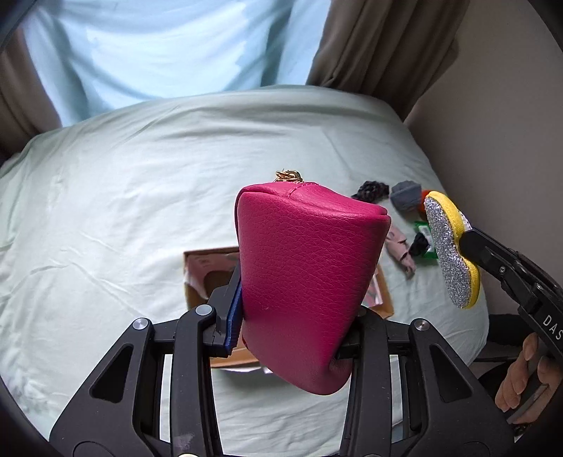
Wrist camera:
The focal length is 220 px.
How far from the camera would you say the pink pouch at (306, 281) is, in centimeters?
I'd say 6.7 centimeters.
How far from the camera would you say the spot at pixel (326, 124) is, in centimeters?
I'd say 61.0 centimeters.
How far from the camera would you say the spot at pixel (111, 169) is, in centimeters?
I'd say 41.7 centimeters.
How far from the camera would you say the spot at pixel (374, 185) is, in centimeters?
I'd say 49.5 centimeters.
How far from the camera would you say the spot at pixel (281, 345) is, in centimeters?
I'd say 8.2 centimeters.
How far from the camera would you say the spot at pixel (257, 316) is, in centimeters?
I'd say 8.6 centimeters.
